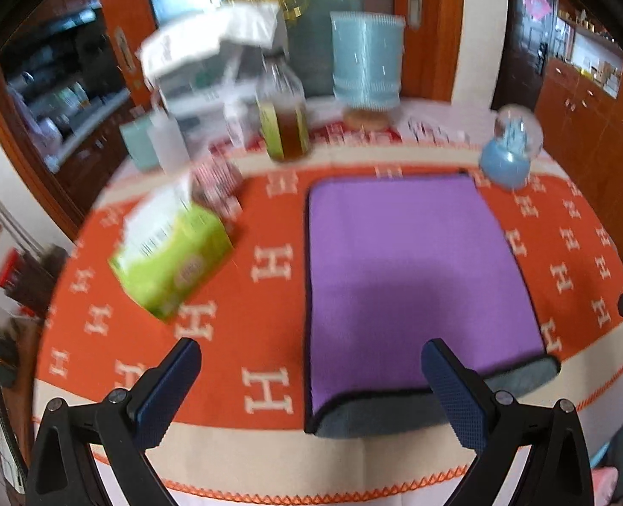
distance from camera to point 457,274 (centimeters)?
Approx. 28.2 centimeters.
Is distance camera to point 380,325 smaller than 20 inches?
Yep.
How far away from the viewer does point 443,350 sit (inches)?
Approx. 3.7 inches.
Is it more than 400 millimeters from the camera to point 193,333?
Nope.
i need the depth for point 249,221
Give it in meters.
Approx. 0.359 meters.
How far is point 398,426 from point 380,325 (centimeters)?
Approx. 10.5 centimeters.
